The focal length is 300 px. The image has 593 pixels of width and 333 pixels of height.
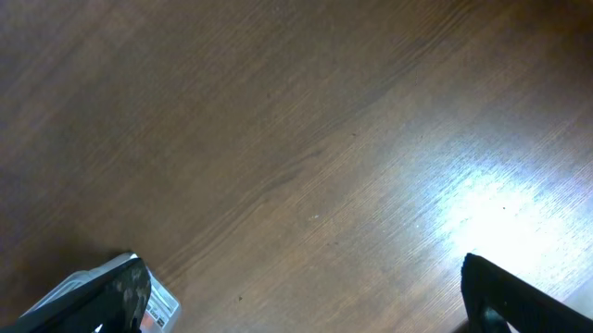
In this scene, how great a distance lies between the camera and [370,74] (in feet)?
1.27

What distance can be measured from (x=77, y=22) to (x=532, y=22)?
58.6 cm

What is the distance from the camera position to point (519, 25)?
38.2cm

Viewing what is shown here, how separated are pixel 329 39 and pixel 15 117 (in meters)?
0.43

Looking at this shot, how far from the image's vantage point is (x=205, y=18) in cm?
38.3

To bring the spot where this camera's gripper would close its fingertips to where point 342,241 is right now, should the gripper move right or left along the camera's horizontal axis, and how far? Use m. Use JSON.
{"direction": "right", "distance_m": 0.065}

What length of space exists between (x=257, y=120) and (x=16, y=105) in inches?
12.57

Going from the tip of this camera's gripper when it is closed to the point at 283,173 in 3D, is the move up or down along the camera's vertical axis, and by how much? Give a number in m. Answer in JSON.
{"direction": "up", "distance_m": 0.024}

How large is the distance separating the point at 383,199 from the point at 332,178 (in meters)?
0.07

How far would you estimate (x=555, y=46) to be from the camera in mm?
384

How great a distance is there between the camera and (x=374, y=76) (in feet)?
1.27

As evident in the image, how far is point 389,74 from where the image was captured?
387mm

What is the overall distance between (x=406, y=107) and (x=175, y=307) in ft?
1.33

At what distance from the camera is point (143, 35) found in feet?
1.26

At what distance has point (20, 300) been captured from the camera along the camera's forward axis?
409mm

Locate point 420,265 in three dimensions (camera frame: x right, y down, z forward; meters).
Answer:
(0.171, 0.135, 0.405)

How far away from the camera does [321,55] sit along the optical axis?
1.266ft

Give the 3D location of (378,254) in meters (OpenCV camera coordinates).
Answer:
(0.114, 0.121, 0.405)

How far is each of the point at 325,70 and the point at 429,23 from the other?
14.6cm

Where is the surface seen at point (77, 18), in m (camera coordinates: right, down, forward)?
(-0.280, -0.191, 0.385)

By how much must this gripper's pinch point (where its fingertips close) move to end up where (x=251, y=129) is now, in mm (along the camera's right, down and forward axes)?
(-55, -81, 298)

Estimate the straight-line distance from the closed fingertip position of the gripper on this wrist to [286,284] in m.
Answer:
0.34
